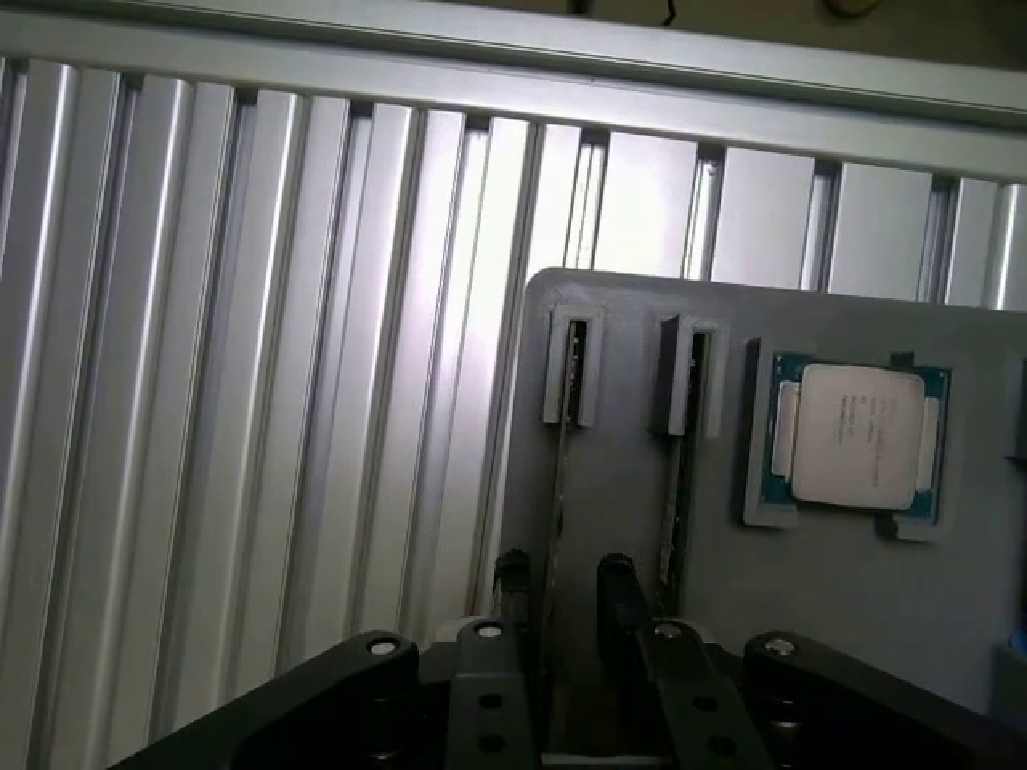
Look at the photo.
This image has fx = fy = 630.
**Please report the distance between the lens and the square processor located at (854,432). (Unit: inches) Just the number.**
7.4

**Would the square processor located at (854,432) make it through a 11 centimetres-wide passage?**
Yes

